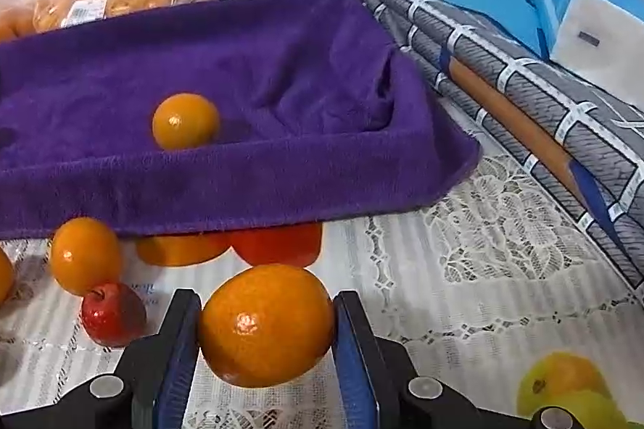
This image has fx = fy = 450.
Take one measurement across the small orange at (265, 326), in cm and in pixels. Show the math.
Real span ~ 3.0 cm
Endpoints: (247, 269), (284, 381)
Span in the image = sqrt((284 - 247)**2 + (381 - 269)**2) = 118 px
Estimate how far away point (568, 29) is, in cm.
21.2
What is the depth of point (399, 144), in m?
0.175
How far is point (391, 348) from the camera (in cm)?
8.7
